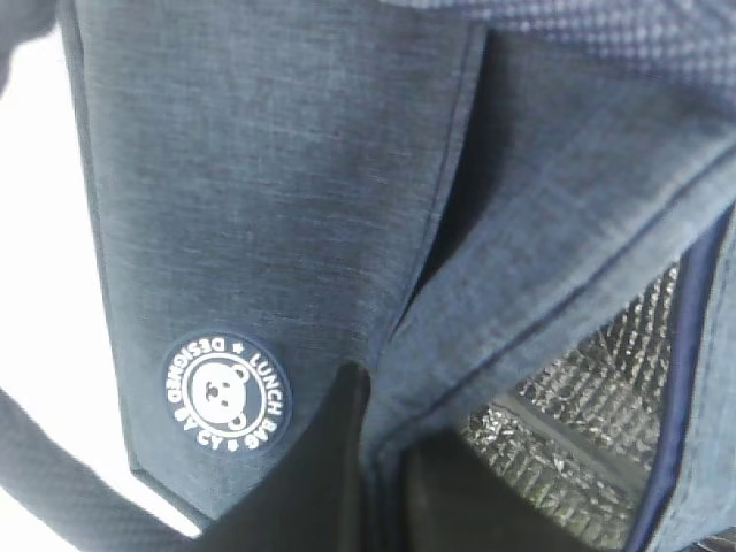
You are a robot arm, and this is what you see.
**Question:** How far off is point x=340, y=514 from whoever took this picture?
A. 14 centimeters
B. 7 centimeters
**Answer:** B

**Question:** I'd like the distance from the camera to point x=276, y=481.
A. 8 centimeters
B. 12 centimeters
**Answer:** A

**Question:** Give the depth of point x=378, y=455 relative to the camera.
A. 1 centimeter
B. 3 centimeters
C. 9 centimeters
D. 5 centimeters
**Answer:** C

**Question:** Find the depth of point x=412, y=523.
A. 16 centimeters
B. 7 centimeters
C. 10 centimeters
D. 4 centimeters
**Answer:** B

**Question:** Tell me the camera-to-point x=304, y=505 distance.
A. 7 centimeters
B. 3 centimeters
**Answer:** A

